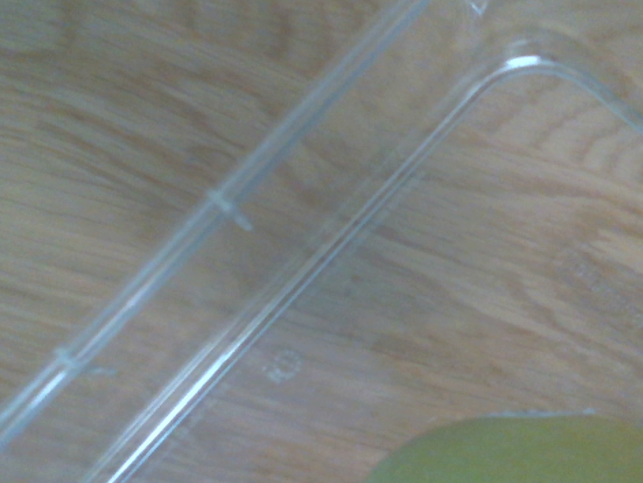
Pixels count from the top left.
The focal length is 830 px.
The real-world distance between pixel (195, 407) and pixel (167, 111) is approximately 0.082 m.
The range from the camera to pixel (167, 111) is 0.232 m.
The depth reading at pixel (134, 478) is 0.225 m.
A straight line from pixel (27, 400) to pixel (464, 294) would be 0.121 m long.
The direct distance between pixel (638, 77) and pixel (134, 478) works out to 0.181 m.
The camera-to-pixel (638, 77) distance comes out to 0.240 m.
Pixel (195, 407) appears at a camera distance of 0.226 m.
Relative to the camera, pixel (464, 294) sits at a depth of 0.229 m.
